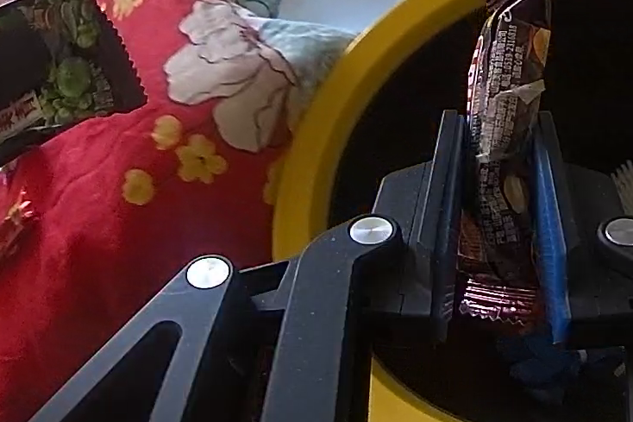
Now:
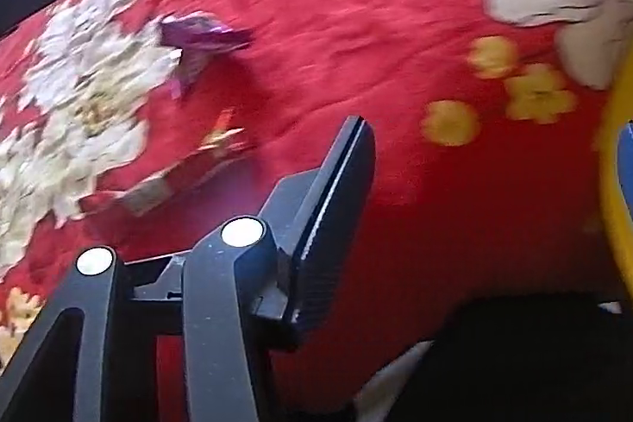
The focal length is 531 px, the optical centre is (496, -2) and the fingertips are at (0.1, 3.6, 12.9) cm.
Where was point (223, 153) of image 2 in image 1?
[19, 222]
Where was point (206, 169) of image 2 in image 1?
[9, 235]
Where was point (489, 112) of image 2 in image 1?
[163, 176]
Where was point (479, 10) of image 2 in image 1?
[164, 94]
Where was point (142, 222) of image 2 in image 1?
out of view
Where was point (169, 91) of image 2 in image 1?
[1, 179]
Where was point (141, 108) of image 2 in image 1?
out of view
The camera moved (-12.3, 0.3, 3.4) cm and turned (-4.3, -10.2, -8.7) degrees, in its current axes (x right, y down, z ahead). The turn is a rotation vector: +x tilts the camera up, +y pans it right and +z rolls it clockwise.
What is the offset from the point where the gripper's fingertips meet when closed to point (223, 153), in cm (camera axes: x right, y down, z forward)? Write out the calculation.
Same point in image 1: (19, 222)
Lens distortion: too large to triangulate
Estimated depth ≈ 19.6 cm
Right of the camera ≈ -11.5 cm
Down from the camera ≈ 6.5 cm
From the fingertips = (right, down, depth) − fingertips = (-11.5, 6.5, 19.6) − (0.1, 3.6, 12.9) = (-11.6, 2.9, 6.7) cm
Would the fingertips close on that exact spot? no
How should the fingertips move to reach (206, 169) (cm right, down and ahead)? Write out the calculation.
Same point in image 1: (9, 235)
Lens distortion: too large to triangulate
Estimated depth ≈ 19.3 cm
Right of the camera ≈ -12.4 cm
Down from the camera ≈ 7.3 cm
From the fingertips = (right, down, depth) − fingertips = (-12.4, 7.3, 19.3) − (0.1, 3.6, 12.9) = (-12.5, 3.7, 6.4) cm
Would the fingertips close on that exact spot? no
